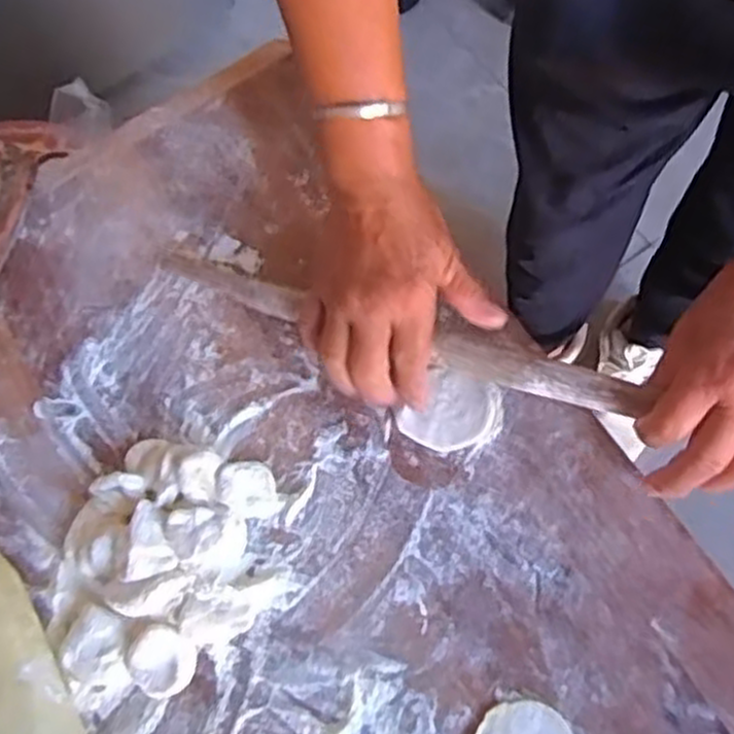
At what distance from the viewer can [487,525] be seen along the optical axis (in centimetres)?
49.2

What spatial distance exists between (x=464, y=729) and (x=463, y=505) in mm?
122

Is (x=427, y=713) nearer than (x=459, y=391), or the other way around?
(x=427, y=713)

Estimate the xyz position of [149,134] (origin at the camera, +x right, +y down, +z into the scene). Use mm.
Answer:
(-162, -174, 608)

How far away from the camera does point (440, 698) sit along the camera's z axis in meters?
0.464

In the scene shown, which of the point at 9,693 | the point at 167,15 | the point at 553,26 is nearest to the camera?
the point at 9,693

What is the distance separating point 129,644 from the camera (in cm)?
48.3

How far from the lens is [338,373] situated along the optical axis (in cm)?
48.8

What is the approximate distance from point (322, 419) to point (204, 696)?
17.3 centimetres

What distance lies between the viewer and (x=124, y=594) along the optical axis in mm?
477

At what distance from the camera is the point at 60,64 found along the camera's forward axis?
1.260 m

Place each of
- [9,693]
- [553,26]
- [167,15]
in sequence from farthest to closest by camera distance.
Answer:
[167,15]
[553,26]
[9,693]

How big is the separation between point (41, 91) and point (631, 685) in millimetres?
1202

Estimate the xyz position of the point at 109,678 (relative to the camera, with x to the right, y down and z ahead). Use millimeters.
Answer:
(-146, 177, 480)

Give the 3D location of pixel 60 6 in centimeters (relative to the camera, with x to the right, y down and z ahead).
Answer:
(-45.9, -54.2, 121.8)

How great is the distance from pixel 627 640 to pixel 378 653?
0.142 metres

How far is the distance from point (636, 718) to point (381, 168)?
0.336 metres

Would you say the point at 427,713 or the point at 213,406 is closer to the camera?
the point at 427,713

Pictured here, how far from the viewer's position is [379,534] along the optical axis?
0.496m

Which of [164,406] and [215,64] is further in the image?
[215,64]

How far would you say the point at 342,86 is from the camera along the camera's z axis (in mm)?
438

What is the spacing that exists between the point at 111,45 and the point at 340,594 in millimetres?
1095

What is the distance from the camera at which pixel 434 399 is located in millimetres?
516
